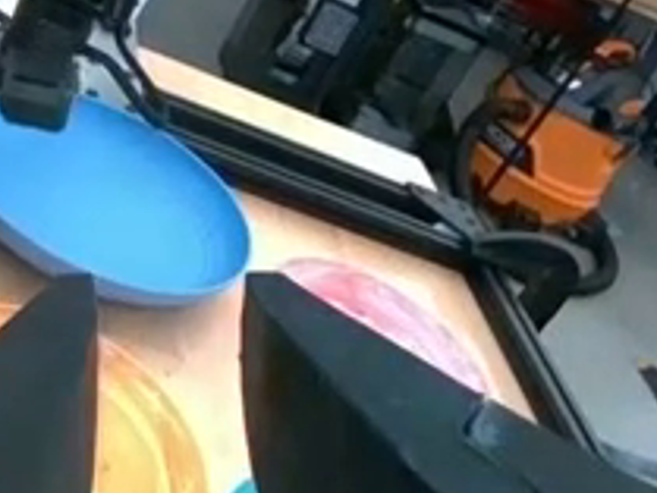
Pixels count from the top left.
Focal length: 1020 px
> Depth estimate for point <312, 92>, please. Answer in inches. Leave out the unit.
123.2
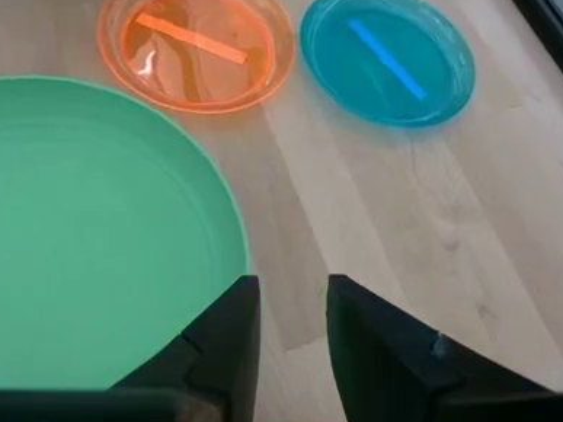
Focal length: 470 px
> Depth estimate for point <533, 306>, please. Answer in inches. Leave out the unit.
13.7
